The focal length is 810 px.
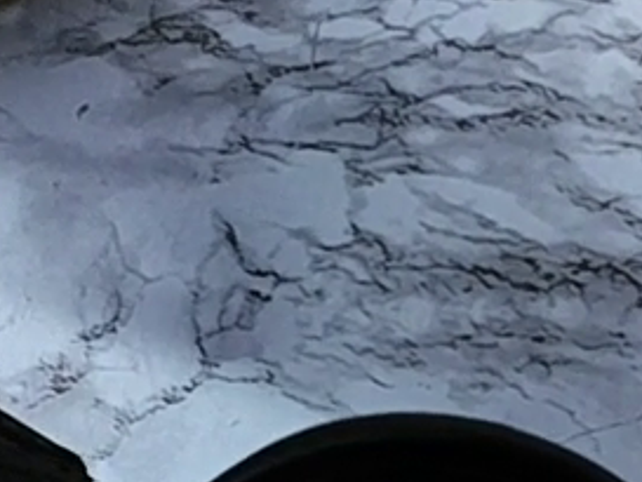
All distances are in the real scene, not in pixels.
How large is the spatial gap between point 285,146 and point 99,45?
0.09 meters

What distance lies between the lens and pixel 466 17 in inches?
9.66

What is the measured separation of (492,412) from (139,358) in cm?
10.6

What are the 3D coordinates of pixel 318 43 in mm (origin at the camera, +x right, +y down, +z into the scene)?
(-2, -63, 257)

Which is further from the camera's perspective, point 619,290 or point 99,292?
point 99,292

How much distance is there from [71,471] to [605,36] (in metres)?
0.19

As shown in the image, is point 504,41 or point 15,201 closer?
point 504,41

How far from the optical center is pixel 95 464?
0.771ft

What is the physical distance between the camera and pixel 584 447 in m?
0.20

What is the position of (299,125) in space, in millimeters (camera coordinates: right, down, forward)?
(-7, -35, 249)

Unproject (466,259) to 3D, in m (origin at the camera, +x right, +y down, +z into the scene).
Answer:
(0.040, 0.005, 0.221)

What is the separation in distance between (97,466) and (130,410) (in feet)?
0.07

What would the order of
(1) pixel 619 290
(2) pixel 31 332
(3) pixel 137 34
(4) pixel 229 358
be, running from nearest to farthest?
(1) pixel 619 290 < (4) pixel 229 358 < (2) pixel 31 332 < (3) pixel 137 34

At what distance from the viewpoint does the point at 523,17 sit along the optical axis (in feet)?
0.79

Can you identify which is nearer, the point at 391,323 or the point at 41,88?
the point at 391,323

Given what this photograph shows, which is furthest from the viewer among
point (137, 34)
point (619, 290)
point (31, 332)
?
point (137, 34)

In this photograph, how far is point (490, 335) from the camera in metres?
0.21

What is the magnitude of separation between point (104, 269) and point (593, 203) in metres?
0.15

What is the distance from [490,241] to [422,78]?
0.06 meters

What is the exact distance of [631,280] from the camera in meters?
0.21

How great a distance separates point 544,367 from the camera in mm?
206

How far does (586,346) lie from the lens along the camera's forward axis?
0.20 meters

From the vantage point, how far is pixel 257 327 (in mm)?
233
